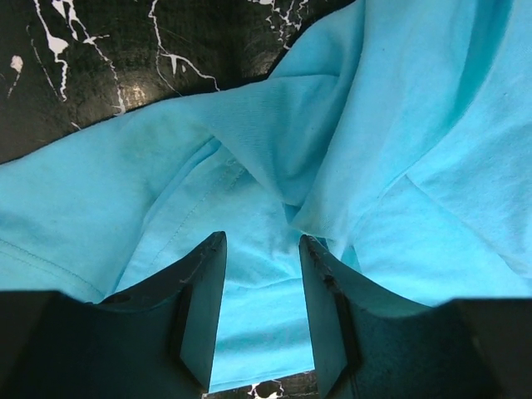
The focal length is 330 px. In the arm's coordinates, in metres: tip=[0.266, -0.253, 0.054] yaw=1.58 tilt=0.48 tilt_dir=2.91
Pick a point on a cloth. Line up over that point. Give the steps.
Cloth: at (381, 145)
Going straight down, the gripper lands at: (258, 222)
Error right in the picture ≈ 0.053 m
Error up in the picture ≈ 0.045 m
Picture right, in the arm's axes = (cos(yaw), sin(yaw)) = (cos(1.58), sin(1.58)) = (-0.009, 1.000)
Picture up, in the arm's axes = (-sin(yaw), cos(yaw)) = (-1.000, -0.009)
Move = error right × picture right + error up × picture up = 0.053 × (-0.009, 1.000) + 0.045 × (-1.000, -0.009) = (-0.045, 0.053) m
Goal = tip + move = (0.266, -0.253) + (-0.045, 0.053) = (0.221, -0.200) m
Distance to move = √((-0.045)² + 0.053²) = 0.070 m
Already lined up (within 0.02 m)? 0.070 ≥ 0.02, so no
